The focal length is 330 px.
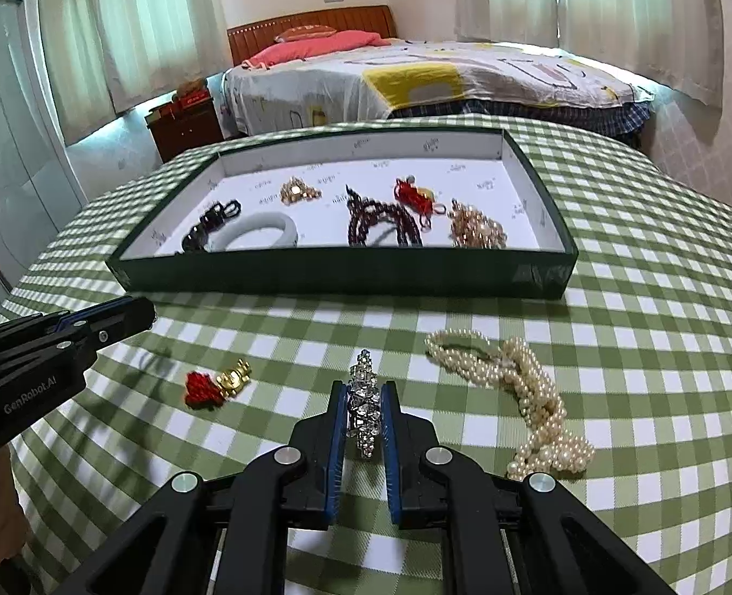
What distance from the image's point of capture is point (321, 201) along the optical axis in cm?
27.9

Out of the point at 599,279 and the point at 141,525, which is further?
the point at 599,279

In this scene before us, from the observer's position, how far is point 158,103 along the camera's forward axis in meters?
1.74

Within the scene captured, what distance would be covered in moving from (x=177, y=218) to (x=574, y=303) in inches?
13.67

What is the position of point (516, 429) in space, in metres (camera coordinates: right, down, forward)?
(0.065, 0.056, 0.125)

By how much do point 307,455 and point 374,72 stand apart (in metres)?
0.63

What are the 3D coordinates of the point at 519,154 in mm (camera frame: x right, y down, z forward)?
(130, -122, 244)

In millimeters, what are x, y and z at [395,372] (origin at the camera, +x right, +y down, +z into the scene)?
(14, 35, 154)

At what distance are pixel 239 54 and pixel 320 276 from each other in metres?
2.53

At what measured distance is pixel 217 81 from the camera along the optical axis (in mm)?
1835

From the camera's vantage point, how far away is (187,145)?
1.79 m

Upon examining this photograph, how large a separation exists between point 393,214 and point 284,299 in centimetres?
9.7

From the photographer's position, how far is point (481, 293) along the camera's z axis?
177 mm

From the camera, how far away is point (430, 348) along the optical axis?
158mm

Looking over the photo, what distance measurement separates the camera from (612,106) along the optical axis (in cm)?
80.5

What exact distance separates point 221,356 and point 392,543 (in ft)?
0.43

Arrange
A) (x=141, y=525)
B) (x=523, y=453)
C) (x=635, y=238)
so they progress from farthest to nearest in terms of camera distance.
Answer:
(x=635, y=238), (x=523, y=453), (x=141, y=525)

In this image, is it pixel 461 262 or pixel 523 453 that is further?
pixel 461 262

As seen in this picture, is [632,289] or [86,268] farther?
[86,268]

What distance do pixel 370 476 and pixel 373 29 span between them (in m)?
3.04

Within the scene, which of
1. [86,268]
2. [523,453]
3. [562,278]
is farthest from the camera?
[86,268]

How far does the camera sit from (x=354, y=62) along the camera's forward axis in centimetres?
66.3

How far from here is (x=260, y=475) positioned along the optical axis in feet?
0.21
